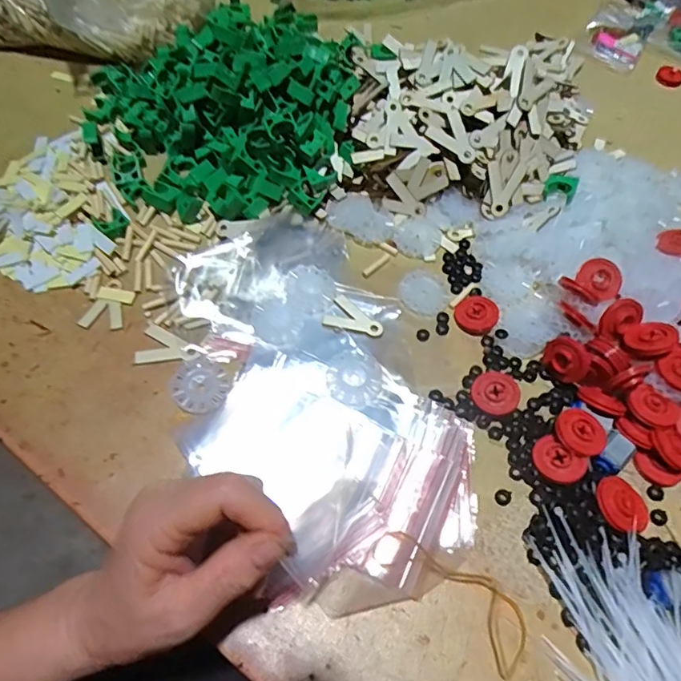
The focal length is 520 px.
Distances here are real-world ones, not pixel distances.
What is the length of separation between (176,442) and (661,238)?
0.399m

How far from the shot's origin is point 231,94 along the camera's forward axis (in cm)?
42.9

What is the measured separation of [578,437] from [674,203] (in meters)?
0.258

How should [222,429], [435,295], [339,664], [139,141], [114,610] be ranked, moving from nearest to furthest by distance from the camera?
1. [114,610]
2. [339,664]
3. [222,429]
4. [435,295]
5. [139,141]

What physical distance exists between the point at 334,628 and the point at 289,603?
2.9cm

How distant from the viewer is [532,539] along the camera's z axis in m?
0.321

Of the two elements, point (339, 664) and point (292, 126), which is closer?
point (339, 664)

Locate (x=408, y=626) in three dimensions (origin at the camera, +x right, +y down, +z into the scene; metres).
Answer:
(0.039, 0.163, 0.297)

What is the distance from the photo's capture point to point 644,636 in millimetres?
292

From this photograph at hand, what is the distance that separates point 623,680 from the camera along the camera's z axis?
0.283 m

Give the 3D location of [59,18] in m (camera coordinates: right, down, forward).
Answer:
(-0.264, -0.303, 0.478)

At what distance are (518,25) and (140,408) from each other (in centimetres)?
60.2

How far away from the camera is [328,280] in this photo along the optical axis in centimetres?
40.8

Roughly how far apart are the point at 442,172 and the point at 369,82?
0.113m

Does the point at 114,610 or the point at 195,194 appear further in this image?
the point at 195,194

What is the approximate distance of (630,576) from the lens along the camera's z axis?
0.305 metres

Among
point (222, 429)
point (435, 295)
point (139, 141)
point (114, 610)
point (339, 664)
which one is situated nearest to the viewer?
point (114, 610)

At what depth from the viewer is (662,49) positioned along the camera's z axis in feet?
1.918

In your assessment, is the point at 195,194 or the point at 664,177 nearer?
the point at 195,194

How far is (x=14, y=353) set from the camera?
1.201 ft

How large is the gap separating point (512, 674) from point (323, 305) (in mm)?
260

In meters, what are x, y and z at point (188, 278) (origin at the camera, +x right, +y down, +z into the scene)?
(-0.117, -0.048, 0.394)

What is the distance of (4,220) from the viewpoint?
0.418 meters
